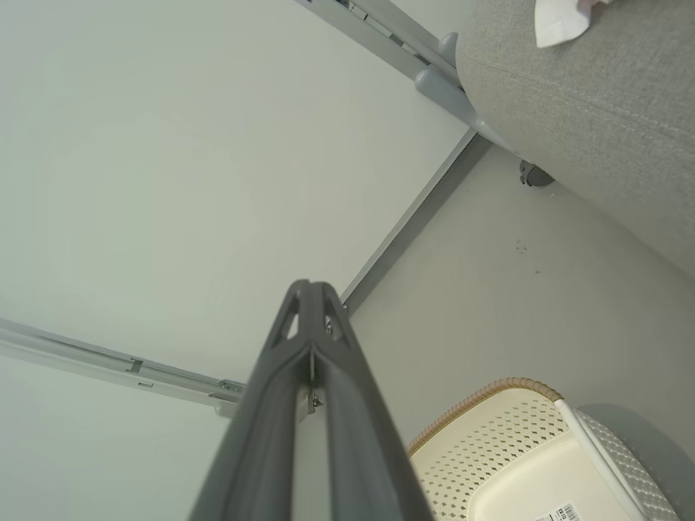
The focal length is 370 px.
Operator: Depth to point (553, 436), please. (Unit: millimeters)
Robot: 475 millimetres
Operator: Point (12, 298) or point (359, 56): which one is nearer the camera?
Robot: Point (359, 56)
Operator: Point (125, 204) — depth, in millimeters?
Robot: 727 millimetres
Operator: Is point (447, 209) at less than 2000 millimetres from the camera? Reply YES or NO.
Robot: YES
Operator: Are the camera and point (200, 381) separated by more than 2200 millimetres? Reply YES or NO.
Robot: NO
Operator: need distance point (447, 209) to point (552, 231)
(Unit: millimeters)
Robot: 266 millimetres
